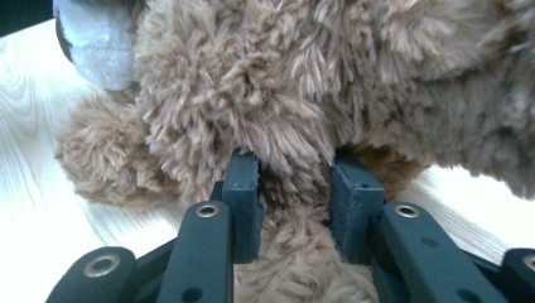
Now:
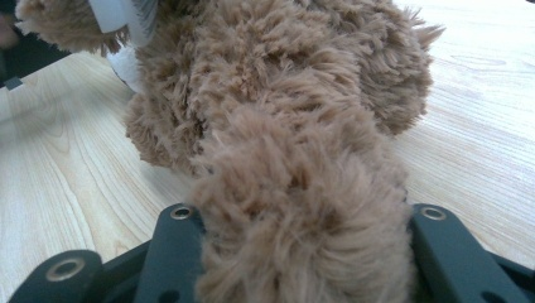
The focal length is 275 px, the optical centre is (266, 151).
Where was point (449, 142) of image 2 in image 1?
hidden
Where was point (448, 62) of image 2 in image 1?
hidden
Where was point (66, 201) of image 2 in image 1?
[23, 195]
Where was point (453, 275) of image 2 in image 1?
on the gripper
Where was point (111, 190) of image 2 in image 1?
hidden
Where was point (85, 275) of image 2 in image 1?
on the gripper
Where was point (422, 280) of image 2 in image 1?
on the gripper
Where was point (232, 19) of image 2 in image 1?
out of view
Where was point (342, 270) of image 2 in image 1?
out of view
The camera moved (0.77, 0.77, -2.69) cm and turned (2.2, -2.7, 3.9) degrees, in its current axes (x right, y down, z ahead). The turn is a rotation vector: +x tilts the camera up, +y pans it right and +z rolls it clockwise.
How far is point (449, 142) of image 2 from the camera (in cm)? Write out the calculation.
Match in image 1: hidden, so can't triangulate
Estimated depth ~ 17.2 cm
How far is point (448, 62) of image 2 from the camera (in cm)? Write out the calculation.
Match in image 1: hidden, so can't triangulate
Estimated depth ~ 22.8 cm
